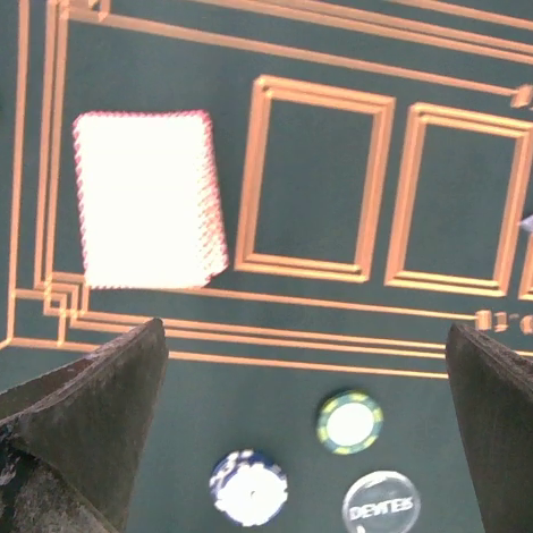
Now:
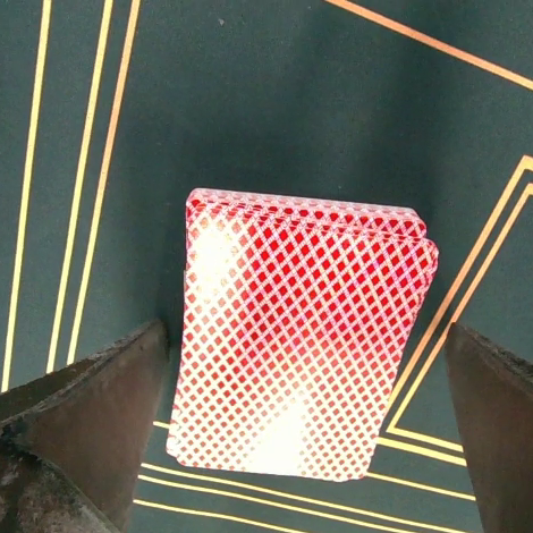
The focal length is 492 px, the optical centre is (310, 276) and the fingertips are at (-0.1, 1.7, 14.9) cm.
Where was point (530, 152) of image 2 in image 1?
[264, 71]
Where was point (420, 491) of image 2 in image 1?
[280, 303]
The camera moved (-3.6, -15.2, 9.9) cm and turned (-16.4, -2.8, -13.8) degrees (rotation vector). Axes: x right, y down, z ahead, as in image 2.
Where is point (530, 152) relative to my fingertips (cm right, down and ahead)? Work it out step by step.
Match in image 1: (264, 71)
Lens distortion: small
With the camera's turn undone = (264, 71) rotated by (16.4, 2.8, 13.8) degrees = (360, -124)
Parallax in y = -124 - 152 = -276 px
Pixels from centre = -124 - 276 = -400 px
Depth = (focal length × move down - pixels from centre × move ahead) / parallax = (492 × (-15.2) - (-400) × 9.9) / (-276) = (-7478.4 - (-3960)) / (-276) = -3518.4 / (-276) = 12.7 cm
Right of the camera = (x - centre x) × depth / focal length = (530 - 310) × 12.7 / 492 = 5.7 cm
Down from the camera = (y - centre y) × depth / focal length = (152 - 276) × 12.7 / 492 = -3.2 cm
From the fingertips = (right, down, depth) - fingertips = (5.7, -3.2, 12.7) - (-0.1, 1.7, 14.9) = (5.8, -4.9, -2.2) cm
Between the fingers? no
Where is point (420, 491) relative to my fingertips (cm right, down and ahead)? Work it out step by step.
Match in image 1: (280, 303)
Lens distortion: small
With the camera's turn undone = (280, 303) rotated by (16.4, 2.8, 13.8) degrees = (315, 156)
Parallax in y = 156 - 491 = -335 px
Pixels from centre = 156 - 276 = -120 px
Depth = (focal length × move down - pixels from centre × move ahead) / parallax = (492 × (-15.2) - (-120) × 9.9) / (-335) = (-7478.4 - (-1188)) / (-335) = -6290.4 / (-335) = 18.8 cm
Right of the camera = (x - centre x) × depth / focal length = (420 - 310) × 18.8 / 492 = 4.2 cm
Down from the camera = (y - centre y) × depth / focal length = (491 - 276) × 18.8 / 492 = 8.2 cm
From the fingertips = (right, down, depth) - fingertips = (4.2, 8.2, 18.8) - (-0.1, 1.7, 14.9) = (4.3, 6.5, 3.9) cm
Between the fingers? no
